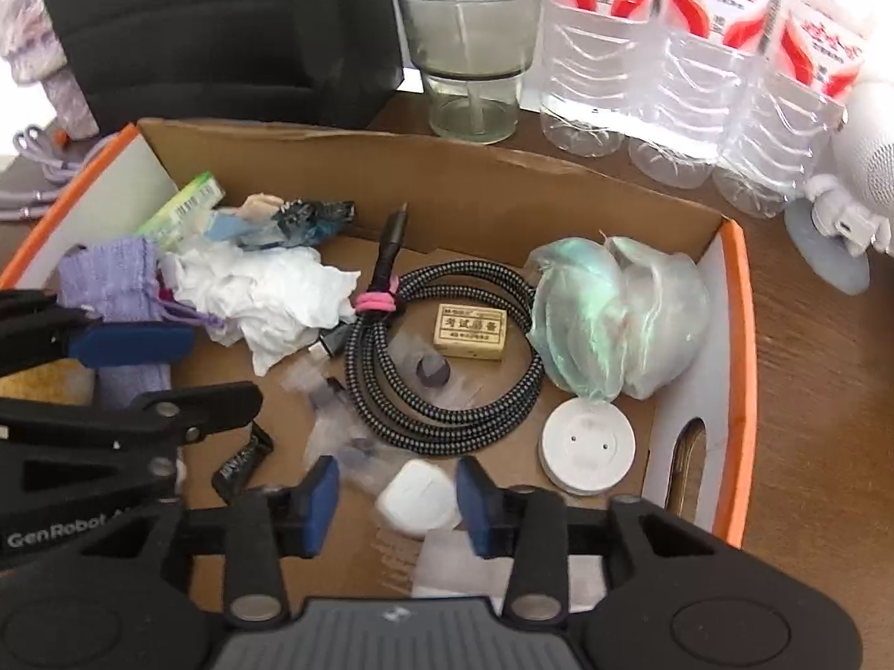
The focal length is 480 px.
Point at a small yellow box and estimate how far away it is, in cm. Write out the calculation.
Location: (466, 330)
Endpoints: (435, 329), (505, 335)
Span in pixels = sqrt((505 - 435)**2 + (335 - 329)**2) = 70 px
Physical span ~ 3.1 cm
Distance = focal length * physical span / span in pixels = 480 * 3.1 / 70 = 21.3 cm
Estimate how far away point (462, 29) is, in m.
0.211
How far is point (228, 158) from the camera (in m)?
0.235
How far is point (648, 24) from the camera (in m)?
0.176
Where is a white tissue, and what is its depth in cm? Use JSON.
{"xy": [277, 296], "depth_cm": 21.1}
